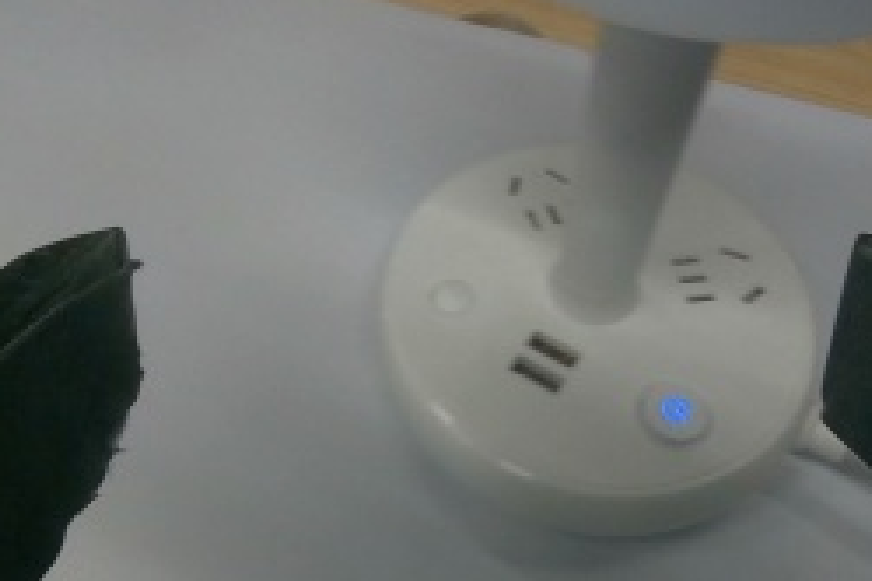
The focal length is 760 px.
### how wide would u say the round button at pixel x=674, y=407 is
about 1.6 cm

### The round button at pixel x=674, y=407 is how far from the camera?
about 18.7 cm

